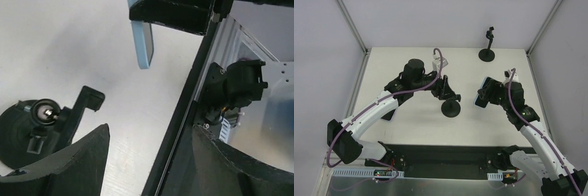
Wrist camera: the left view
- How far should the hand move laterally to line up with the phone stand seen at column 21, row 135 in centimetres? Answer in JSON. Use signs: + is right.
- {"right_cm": -19}
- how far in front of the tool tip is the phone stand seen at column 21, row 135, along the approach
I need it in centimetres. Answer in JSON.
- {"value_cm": 9}
